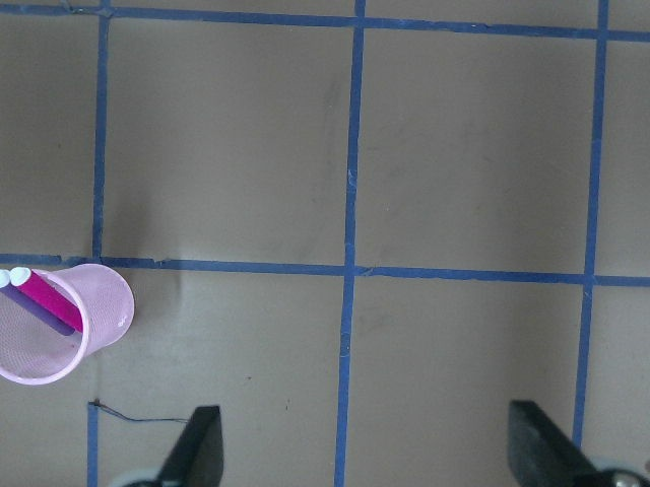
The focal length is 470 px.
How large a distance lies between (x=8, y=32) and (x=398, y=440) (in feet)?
1.806

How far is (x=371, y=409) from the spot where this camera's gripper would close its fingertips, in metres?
0.331

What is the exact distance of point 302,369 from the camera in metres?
0.469

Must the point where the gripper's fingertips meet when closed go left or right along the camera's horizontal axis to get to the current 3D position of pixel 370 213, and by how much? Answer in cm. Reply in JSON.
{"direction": "right", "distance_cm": 3.0}

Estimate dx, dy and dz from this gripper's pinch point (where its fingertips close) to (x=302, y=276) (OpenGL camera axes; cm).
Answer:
(-3.6, 2.5, -30.4)

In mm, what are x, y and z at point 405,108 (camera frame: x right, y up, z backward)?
(76, 131, -458)

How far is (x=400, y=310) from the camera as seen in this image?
1.533 feet

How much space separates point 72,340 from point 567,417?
1.586ft

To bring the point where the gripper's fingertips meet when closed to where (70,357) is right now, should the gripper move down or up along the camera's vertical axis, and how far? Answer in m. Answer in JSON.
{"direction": "down", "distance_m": 0.037}

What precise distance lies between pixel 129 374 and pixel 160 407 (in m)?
0.045

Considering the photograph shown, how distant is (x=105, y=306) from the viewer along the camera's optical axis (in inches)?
15.89

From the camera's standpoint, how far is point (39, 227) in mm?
458

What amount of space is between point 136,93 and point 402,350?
1.180 ft

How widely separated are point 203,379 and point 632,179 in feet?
1.534

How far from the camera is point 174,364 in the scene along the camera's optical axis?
1.530 ft

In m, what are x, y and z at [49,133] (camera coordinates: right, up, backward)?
(-0.268, 0.106, -0.454)

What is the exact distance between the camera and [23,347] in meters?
0.391

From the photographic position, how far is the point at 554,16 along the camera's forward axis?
0.456m

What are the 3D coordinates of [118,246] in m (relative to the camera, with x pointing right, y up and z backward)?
(-0.203, -0.002, -0.460)

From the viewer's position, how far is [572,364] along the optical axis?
472 millimetres

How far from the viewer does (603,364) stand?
473 mm

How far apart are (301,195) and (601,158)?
0.975 ft
